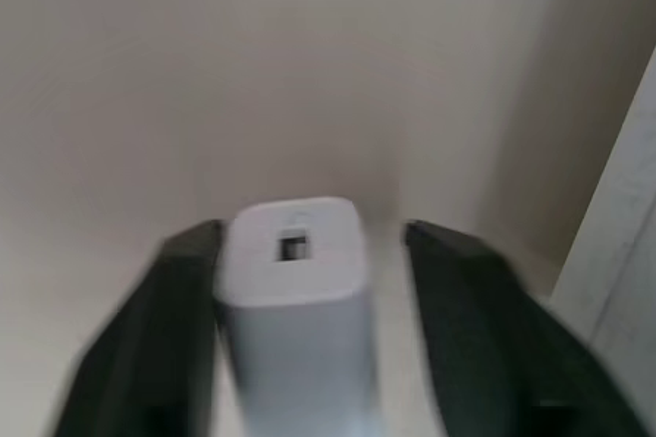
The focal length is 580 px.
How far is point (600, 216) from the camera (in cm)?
9.5
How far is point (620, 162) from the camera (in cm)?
9.0
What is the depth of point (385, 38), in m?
0.099
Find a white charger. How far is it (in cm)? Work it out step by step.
Pixel: (300, 326)
Opposite edges: (234, 378), (376, 365)
Size in pixels = √((376 − 234)² + (378 − 365)²) = 143 px
Real size ≈ 2.2 cm
Depth = focal length × real size / size in pixels = 580 × 2.2 / 143 = 8.9 cm
